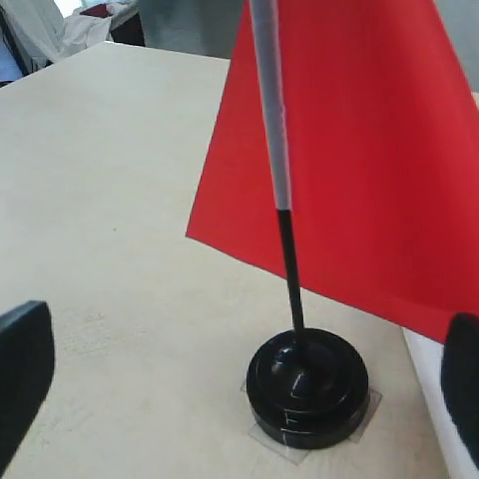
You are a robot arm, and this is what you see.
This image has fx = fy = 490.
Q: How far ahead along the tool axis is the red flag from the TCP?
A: 0.058m
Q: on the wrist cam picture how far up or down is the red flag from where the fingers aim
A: up: 0.010m
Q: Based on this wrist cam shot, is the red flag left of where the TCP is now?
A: no
